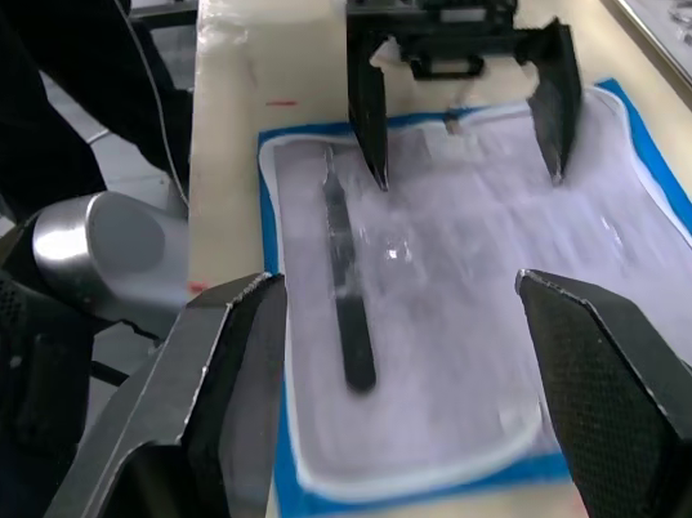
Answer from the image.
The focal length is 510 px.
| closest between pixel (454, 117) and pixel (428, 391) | Pixel (428, 391). |
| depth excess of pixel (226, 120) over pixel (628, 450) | 19.4 centimetres. |
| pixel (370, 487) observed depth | 15.9 centimetres. |
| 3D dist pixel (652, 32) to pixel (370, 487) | 28.6 centimetres. |
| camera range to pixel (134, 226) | 36.8 centimetres. |
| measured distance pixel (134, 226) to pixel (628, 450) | 36.3 centimetres. |
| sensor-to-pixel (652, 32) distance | 28.0 centimetres. |
